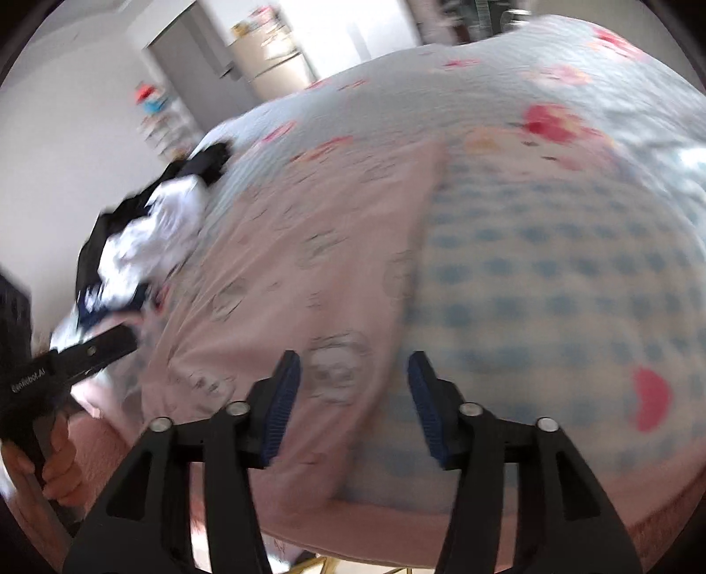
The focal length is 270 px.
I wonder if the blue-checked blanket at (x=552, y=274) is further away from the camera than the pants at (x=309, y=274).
no
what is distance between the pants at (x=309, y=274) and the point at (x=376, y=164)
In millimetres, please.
~154 millimetres
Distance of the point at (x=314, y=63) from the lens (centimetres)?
~141.5 centimetres
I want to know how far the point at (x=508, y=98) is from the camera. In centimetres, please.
~29.7 centimetres
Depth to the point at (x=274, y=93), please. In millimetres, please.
~1690 millimetres
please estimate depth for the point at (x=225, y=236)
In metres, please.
~0.290 metres
